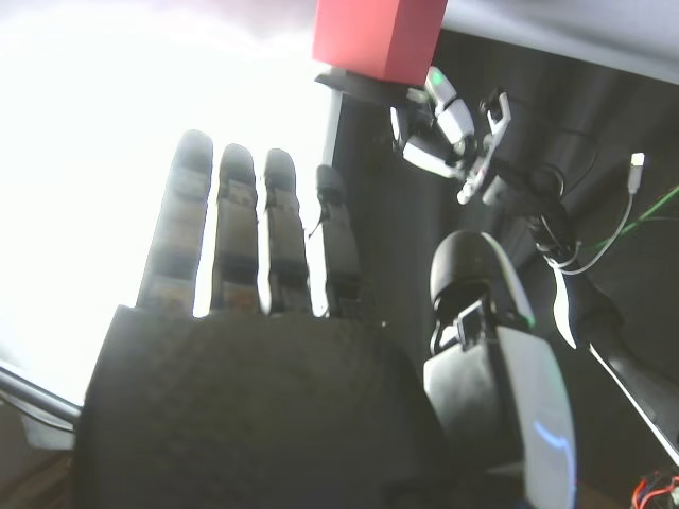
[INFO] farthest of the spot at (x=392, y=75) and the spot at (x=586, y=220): spot at (x=586, y=220)
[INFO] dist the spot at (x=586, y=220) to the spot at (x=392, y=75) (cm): 87
